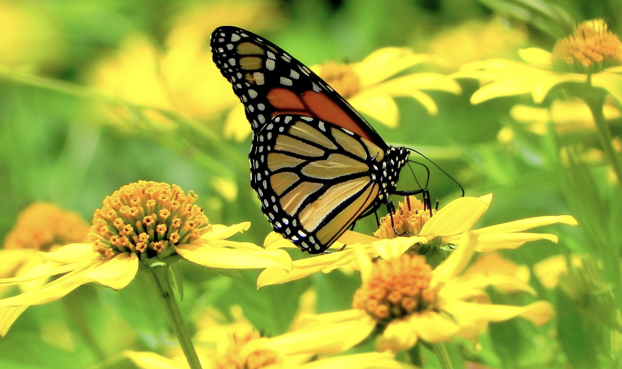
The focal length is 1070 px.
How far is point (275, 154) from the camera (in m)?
0.34
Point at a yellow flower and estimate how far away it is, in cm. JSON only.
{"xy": [416, 236], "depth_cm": 26.0}
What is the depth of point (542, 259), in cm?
32.2
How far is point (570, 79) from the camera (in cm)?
28.5
